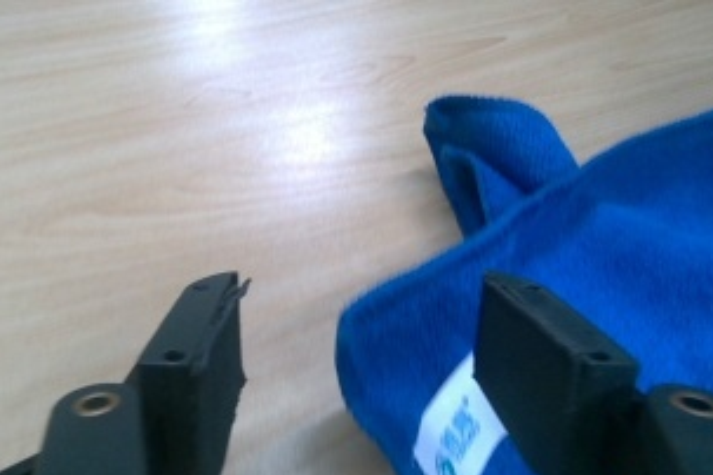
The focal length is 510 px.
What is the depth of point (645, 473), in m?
0.06
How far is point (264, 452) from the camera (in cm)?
13.0
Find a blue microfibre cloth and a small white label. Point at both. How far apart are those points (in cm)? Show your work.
Blue microfibre cloth: at (629, 229), depth: about 17.3 cm
Small white label: at (462, 431), depth: about 12.7 cm
Offset in the image plane: about 9.0 cm
Depth offset = 17.3 - 12.7 = 4.6 cm
Straight-line distance = sqrt(offset in the image plane^2 + depth offset^2) = sqrt(9.0^2 + 4.6^2) = 10.1 cm
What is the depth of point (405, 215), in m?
0.19
